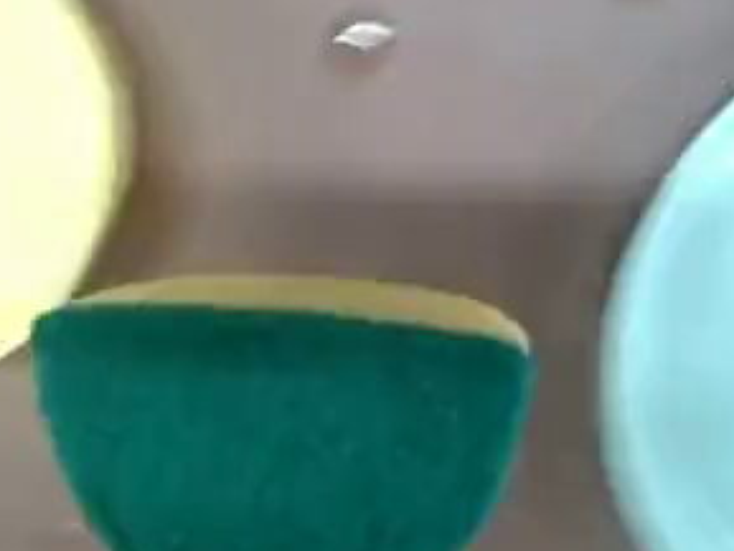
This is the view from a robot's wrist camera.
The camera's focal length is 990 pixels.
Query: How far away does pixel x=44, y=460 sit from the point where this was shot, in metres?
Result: 0.28 m from the camera.
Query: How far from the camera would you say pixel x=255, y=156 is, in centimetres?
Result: Looks like 26 cm.
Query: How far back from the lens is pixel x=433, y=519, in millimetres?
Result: Roughly 116 mm.
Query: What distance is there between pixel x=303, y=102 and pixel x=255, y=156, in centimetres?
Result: Close to 2 cm.
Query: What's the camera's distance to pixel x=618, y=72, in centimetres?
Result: 24 cm, roughly.
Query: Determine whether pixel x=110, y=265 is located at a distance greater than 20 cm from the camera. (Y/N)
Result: Y
